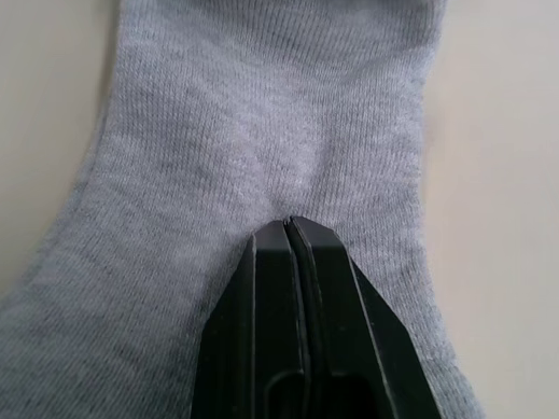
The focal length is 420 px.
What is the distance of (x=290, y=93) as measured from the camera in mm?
103

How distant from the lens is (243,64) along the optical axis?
102 mm

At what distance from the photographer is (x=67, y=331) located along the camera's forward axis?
71mm

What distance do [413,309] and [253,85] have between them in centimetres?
6.3

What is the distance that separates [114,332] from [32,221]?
0.096 ft

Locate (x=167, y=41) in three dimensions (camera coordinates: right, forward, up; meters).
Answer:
(-0.026, 0.095, 0.039)

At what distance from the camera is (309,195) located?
0.098 metres

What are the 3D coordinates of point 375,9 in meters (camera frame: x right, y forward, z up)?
(0.024, 0.103, 0.049)

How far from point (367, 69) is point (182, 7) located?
4.8cm

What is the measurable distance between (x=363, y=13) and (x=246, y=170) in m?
0.050

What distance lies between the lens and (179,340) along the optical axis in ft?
0.250

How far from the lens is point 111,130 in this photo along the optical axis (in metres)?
0.091

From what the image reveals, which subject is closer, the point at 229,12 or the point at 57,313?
the point at 57,313

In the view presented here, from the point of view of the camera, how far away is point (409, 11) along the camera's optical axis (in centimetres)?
10.1

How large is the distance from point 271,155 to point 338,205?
0.019 metres

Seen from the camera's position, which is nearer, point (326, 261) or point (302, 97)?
point (326, 261)

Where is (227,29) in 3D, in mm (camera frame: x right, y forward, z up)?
(-13, 101, 44)

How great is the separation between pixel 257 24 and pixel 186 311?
0.070 metres

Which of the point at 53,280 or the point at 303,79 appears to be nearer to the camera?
the point at 53,280

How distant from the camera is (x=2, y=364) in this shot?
0.217 feet

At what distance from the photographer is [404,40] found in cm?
10.4
